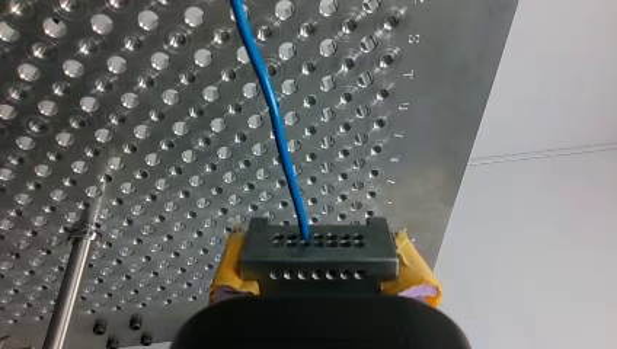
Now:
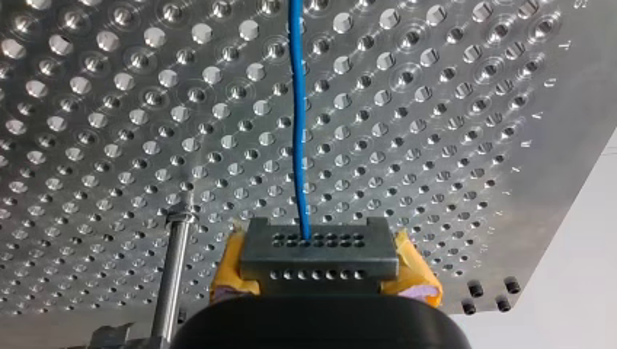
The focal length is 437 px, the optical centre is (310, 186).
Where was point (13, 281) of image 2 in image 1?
out of view
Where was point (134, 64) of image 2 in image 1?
[13, 96]
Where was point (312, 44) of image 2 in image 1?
[178, 76]
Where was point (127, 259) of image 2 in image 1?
[37, 275]
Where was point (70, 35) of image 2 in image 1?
out of view
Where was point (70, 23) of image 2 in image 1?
out of view
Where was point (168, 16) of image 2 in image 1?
[37, 54]
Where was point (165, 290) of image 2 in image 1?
[60, 306]
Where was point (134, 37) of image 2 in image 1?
[9, 72]
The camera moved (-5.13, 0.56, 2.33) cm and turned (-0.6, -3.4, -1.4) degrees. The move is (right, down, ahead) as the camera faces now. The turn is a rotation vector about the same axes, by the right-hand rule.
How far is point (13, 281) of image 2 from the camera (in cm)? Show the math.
Same point in image 1: out of view, so can't triangulate
Depth ≈ 31.4 cm
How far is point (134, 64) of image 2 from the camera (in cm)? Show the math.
Same point in image 1: (13, 96)
Lens distortion: small
Without the rotation = (13, 96) rotated by (0.6, 3.4, 1.4) degrees = (51, 88)
Shift in x = 51 - 134 = -83 px
Pixels from centre = 51 - 310 = -259 px
Depth = (focal length × move right - pixels from centre × move ahead) / shift = (437 × (-5.13) - (-259) × 2.33) / (-83) = (-2241.81 - (-603.47)) / (-83) = -1638.34 / (-83) = 19.7 cm
